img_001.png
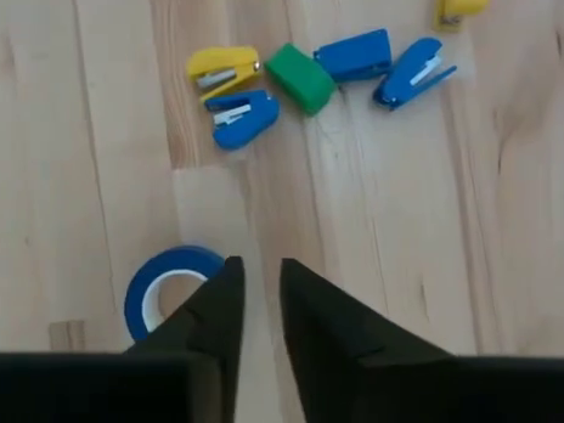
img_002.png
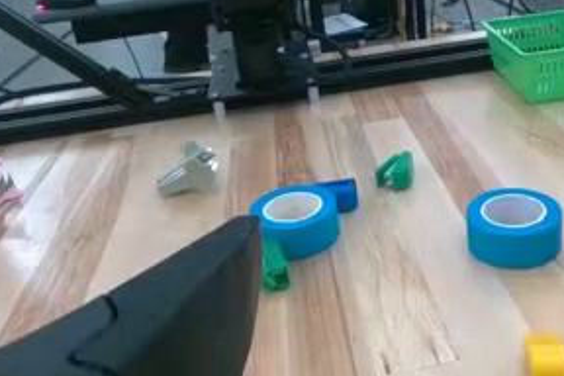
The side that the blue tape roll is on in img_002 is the right.
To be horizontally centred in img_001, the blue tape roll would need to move right.
